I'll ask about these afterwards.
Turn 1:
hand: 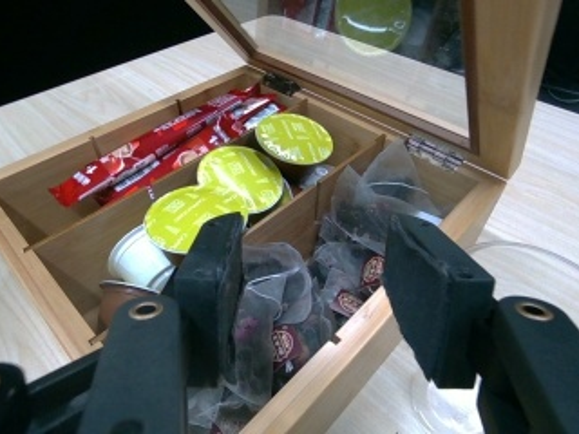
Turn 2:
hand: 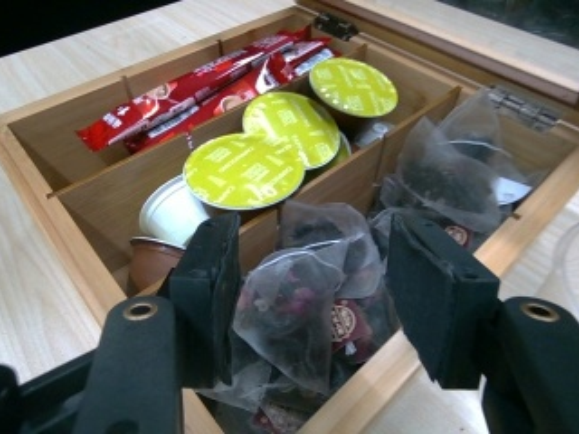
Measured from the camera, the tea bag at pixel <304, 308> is 5.6 inches away.
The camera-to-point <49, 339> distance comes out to 8.0 inches.
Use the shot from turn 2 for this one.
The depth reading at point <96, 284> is 5.5 inches.
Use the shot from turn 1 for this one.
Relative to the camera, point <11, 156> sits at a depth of 14.4 inches.
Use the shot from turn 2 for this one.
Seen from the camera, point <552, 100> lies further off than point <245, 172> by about 1.1 inches.
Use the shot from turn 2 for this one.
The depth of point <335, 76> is 9.0 inches.
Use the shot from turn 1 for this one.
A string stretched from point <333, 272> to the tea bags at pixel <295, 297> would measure 1.5 inches.
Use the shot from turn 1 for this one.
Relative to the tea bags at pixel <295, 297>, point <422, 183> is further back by 2.3 inches.
